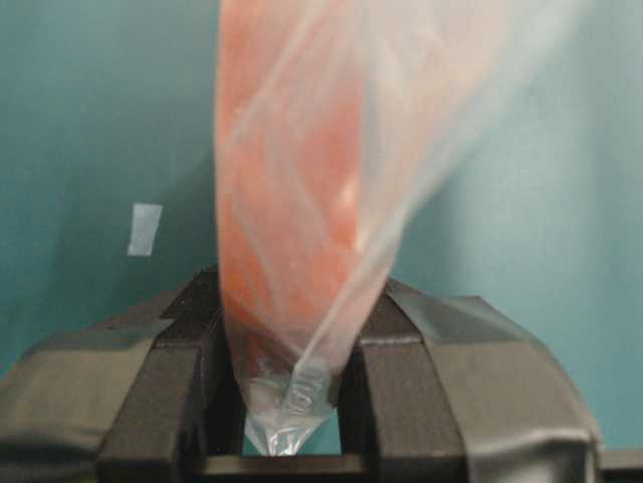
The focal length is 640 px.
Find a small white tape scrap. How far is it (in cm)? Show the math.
Pixel: (146, 215)
Endpoints: (141, 256), (148, 204)
Size in pixels = √((148 - 141)² + (256 - 204)²) = 52 px
Physical size ≈ 1.3 cm
Depth = focal length · physical size / size in pixels = 640 · 1.3 / 52 = 16.0 cm
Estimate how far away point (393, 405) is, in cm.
7.1
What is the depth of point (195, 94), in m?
0.166
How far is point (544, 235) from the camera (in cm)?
16.7
